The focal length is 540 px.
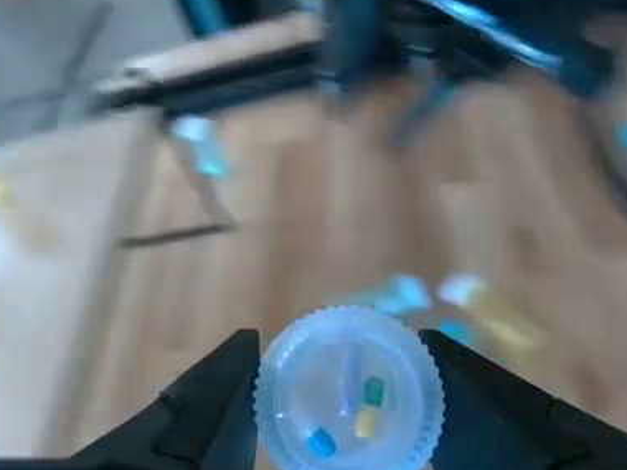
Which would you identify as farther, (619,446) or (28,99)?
(28,99)

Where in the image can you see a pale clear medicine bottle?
(348, 403)

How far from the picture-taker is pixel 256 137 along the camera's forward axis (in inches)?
23.73

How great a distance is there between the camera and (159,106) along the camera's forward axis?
0.681 m

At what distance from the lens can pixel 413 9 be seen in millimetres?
594

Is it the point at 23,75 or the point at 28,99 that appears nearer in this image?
the point at 28,99

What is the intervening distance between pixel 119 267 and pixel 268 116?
240 mm

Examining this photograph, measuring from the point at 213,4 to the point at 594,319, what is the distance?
1651mm

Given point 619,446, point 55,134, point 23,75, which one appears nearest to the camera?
point 619,446

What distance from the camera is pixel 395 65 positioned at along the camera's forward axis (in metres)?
0.603

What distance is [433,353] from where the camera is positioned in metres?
0.093

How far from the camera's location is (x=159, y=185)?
1.957ft

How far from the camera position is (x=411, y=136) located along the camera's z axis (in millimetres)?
533

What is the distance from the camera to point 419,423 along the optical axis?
87mm

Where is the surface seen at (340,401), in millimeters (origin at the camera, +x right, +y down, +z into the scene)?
(4, 27, 86)

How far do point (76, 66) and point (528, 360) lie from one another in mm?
2993

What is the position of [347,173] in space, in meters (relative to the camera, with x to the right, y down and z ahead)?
(0.032, -0.058, 0.523)

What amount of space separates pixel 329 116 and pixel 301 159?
68mm
